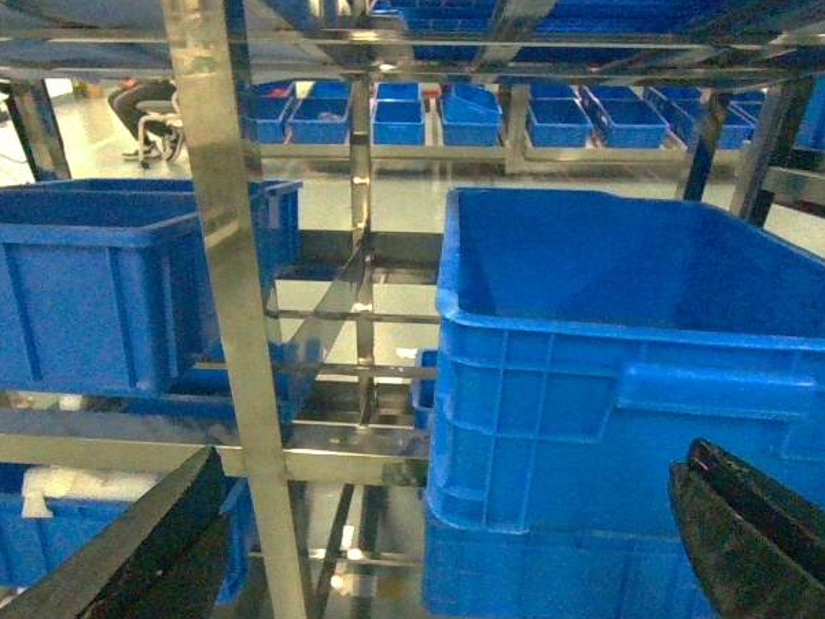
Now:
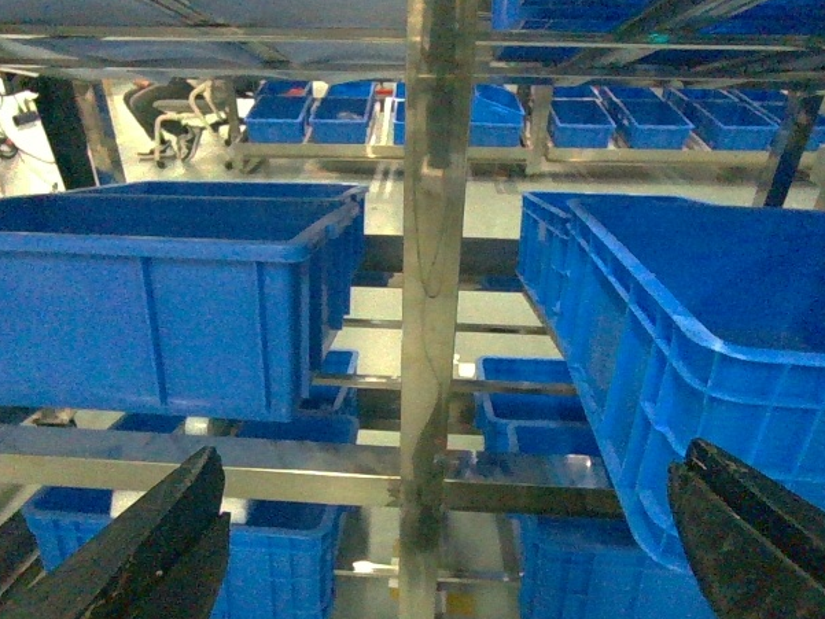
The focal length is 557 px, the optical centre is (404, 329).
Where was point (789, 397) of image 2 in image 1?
[518, 360]
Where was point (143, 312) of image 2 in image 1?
[10, 294]
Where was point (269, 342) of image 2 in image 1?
[129, 323]
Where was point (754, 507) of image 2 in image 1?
on the gripper
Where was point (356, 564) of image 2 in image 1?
hidden
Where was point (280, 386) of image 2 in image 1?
[143, 364]
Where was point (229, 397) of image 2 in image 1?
[95, 374]
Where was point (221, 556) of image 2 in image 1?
on the gripper
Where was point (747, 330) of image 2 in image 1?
[629, 316]
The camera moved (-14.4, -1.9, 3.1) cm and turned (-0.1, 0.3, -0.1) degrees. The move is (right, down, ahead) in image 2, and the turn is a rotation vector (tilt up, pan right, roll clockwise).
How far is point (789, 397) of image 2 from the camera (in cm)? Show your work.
In image 1: (518, 360)
Lens distortion: small
Without the rotation = (518, 360) rotated by (0.1, -0.3, 0.1) degrees = (515, 359)
Shift in x = 515 - 789 = -274 px
Pixels from centre = 515 - 404 = 111 px
Depth = (focal length * move right - pixels from centre * move ahead) / shift = (557 * (-14.4) - 111 * 3.1) / (-274) = (-8020.8 - 344.1) / (-274) = -8364.9 / (-274) = 30.5 cm
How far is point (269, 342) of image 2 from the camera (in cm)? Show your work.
In image 1: (129, 323)
Lens distortion: small
Without the rotation = (129, 323) rotated by (0.1, -0.3, 0.1) degrees = (125, 322)
Shift in x = 125 - 269 = -144 px
Pixels from centre = 125 - 404 = -279 px
Depth = (focal length * move right - pixels from centre * move ahead) / shift = (557 * (-14.4) - (-279) * 3.1) / (-144) = (-8020.8 - (-864.9)) / (-144) = -7155.9 / (-144) = 49.7 cm
